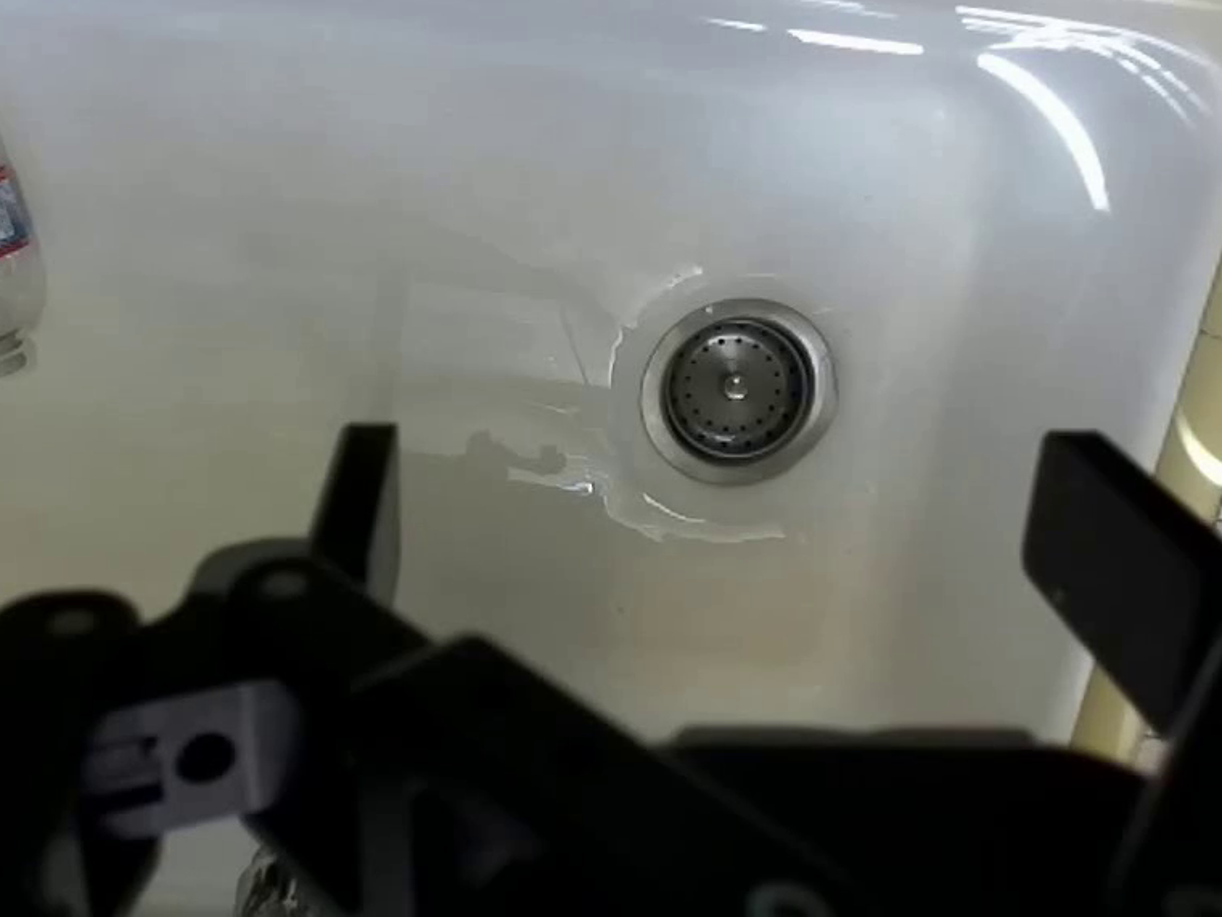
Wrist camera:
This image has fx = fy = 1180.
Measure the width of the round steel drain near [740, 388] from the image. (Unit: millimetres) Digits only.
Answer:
109
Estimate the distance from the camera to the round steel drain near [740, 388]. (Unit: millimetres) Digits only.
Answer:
673
